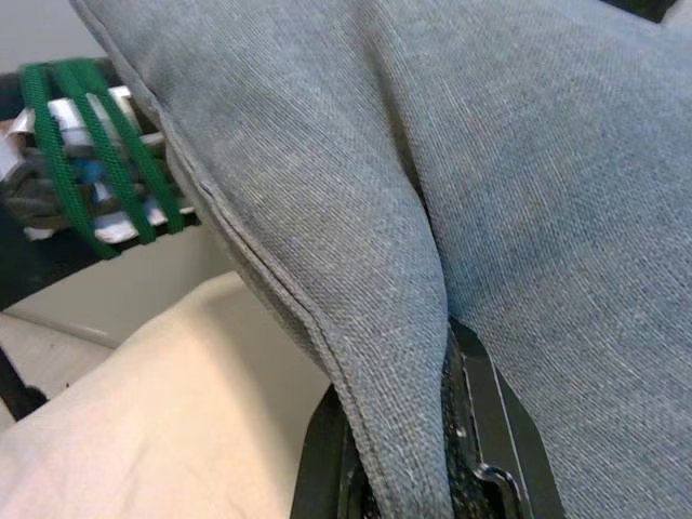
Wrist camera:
Depth of the spot at (593, 401) from the viewer? Give it in inches.
Answer:
Measured from the camera, the spot at (593, 401) is 3.5 inches away.
Which is farther out, the spot at (476, 318) or the spot at (197, 327)?
Answer:
Ranking the spot at (476, 318) and the spot at (197, 327) by depth, the farther comes out as the spot at (197, 327).
Tell me the distance between the camera and the spot at (479, 97). Give it in inches.
Answer:
Measured from the camera, the spot at (479, 97) is 4.2 inches away.
What's the camera's distance to the spot at (40, 500)? Give it in inches.
Answer:
The spot at (40, 500) has a depth from the camera of 11.6 inches.
How far from the camera would you say the spot at (504, 102) is? Give it in inches.
Answer:
Looking through the camera, the spot at (504, 102) is about 4.2 inches away.
Find the distance between the spot at (450, 107) and the camera. Give it in inches.
Answer:
The spot at (450, 107) appears at a camera distance of 4.3 inches.
